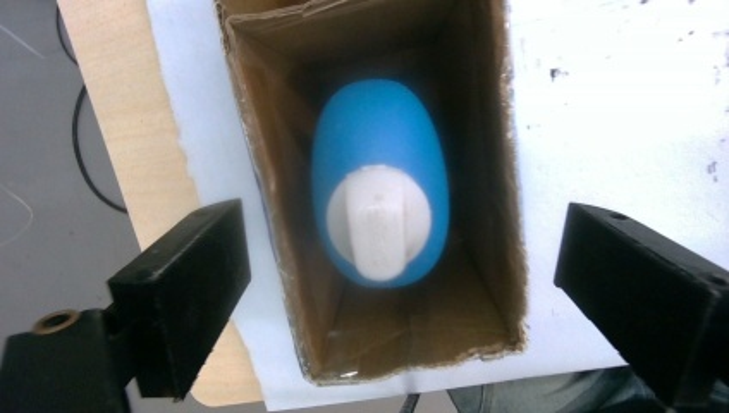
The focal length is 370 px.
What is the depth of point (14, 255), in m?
1.11
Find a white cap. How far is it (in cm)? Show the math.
Pixel: (379, 210)
Endpoints: (342, 182), (415, 255)
Size in pixels = √((415 − 342)² + (255 − 182)²) = 103 px
Actual size ≈ 3.2 cm
Distance from the camera = focal length × actual size ÷ size in pixels = 370 × 3.2 ÷ 103 = 11.5 cm
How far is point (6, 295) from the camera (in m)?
1.14
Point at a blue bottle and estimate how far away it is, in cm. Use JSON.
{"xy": [379, 166], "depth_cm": 12.2}
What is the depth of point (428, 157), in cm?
13.4
